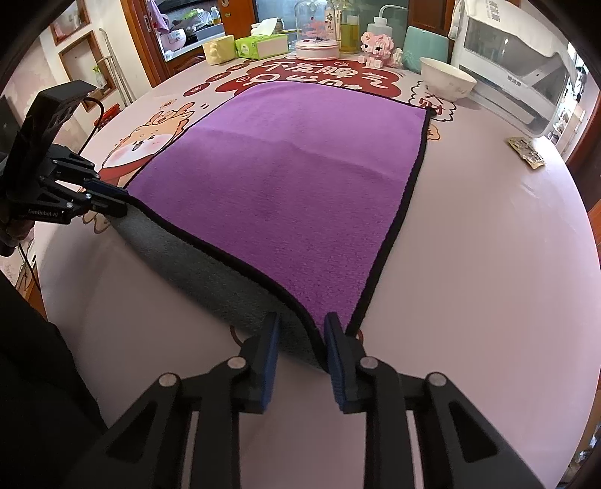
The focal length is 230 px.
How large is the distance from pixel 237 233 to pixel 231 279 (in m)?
0.04

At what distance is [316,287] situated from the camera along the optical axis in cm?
14.4

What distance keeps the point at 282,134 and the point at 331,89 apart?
0.486ft

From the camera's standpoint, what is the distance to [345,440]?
4.09 inches

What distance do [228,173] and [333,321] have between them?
16.7 cm

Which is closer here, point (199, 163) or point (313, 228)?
point (313, 228)

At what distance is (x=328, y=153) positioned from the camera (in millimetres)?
202

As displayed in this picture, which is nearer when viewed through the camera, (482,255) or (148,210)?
(482,255)

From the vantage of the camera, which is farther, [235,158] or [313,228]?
[235,158]

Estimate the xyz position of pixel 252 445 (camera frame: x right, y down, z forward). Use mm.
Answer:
(-31, 115, 105)

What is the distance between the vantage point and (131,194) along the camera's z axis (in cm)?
20.4

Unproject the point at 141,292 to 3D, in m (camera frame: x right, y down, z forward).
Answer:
(-0.133, 0.028, 0.156)

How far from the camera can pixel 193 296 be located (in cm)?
15.0

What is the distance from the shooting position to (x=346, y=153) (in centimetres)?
20.1

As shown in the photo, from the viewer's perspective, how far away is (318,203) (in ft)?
0.57

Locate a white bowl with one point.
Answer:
(446, 79)

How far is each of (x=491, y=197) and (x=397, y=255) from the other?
0.490 feet

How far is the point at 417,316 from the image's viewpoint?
134 mm

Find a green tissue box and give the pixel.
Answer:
[261, 45]
